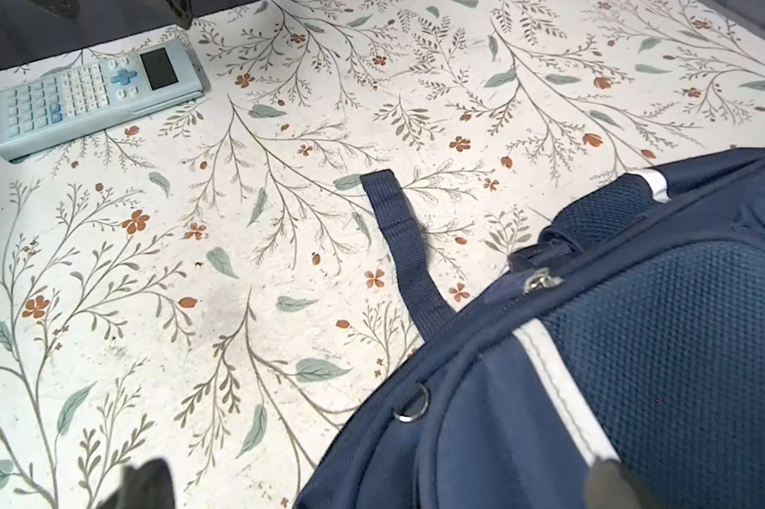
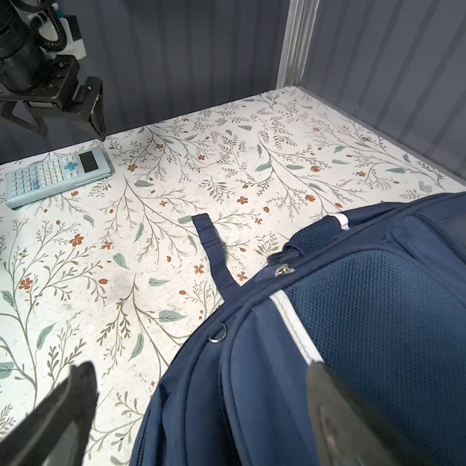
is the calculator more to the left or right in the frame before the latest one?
left
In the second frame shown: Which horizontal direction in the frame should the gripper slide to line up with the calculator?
left
